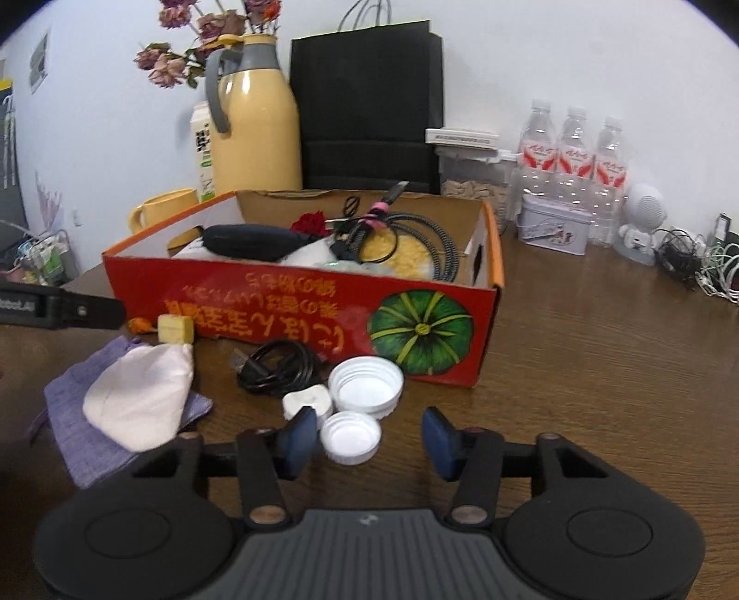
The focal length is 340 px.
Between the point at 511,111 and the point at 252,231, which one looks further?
the point at 511,111

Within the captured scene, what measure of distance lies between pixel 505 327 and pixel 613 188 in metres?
0.381

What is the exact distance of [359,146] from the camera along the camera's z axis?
1.586 ft

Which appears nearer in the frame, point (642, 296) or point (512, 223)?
point (642, 296)

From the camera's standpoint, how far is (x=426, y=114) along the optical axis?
414 millimetres

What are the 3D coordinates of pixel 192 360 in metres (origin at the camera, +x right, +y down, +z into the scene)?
(-0.127, 0.020, 0.224)

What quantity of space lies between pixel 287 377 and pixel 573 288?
0.318 meters

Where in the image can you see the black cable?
[277,369]

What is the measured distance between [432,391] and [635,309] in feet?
0.930

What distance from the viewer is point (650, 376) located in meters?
0.212

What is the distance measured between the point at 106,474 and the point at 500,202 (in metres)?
0.513

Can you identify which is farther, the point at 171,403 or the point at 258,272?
the point at 258,272

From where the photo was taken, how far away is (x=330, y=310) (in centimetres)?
19.9

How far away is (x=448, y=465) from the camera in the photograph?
9.5 cm

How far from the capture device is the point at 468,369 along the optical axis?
197 millimetres

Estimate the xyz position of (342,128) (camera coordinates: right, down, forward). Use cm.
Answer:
(-4.3, -32.9, 48.2)

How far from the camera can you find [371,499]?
147 mm

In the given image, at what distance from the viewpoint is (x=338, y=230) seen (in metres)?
0.285
